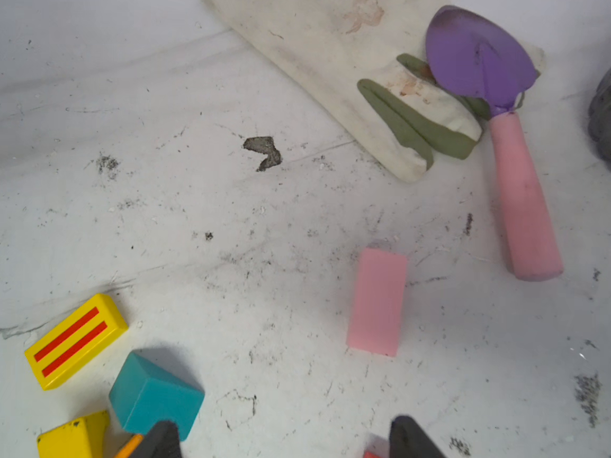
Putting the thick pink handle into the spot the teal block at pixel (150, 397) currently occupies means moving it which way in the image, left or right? Left
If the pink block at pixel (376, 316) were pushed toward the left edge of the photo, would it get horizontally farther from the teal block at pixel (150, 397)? No
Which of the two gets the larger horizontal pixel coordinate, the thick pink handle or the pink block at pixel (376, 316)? The thick pink handle
